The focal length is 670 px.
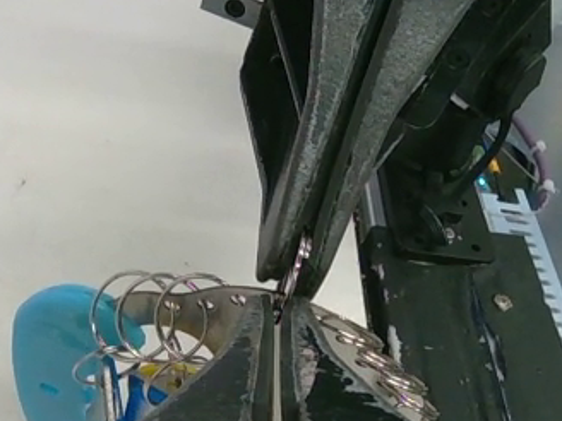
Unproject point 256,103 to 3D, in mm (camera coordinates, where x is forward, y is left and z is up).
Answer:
(181, 7, 29)

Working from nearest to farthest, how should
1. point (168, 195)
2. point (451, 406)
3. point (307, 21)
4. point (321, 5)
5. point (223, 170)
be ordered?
1. point (321, 5)
2. point (307, 21)
3. point (451, 406)
4. point (168, 195)
5. point (223, 170)

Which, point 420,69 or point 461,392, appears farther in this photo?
point 461,392

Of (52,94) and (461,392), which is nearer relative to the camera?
(461,392)

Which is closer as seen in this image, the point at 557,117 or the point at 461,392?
the point at 461,392

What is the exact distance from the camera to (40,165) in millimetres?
405

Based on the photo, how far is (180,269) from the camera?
37.8cm

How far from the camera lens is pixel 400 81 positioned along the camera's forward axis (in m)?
0.140

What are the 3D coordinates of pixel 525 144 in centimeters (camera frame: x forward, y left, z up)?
(53.1, -19.4, 5.2)

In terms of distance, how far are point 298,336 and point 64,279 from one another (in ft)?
0.876

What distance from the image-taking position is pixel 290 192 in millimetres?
139

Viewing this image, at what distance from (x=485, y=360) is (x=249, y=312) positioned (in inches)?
11.43

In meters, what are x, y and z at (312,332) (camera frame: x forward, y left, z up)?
(0.117, -0.006, -0.022)

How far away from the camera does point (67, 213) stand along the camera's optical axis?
38.6cm

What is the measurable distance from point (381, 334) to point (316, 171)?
0.262 metres

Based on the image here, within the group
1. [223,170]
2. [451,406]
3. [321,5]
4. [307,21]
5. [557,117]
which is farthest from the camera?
[557,117]

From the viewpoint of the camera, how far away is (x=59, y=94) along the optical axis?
1.482ft

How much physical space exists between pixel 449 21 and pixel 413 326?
10.76 inches

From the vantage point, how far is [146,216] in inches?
15.70

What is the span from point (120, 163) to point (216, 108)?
0.091m

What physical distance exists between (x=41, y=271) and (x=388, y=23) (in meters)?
0.272

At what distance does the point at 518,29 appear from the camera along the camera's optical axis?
369 millimetres

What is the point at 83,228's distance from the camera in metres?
0.382
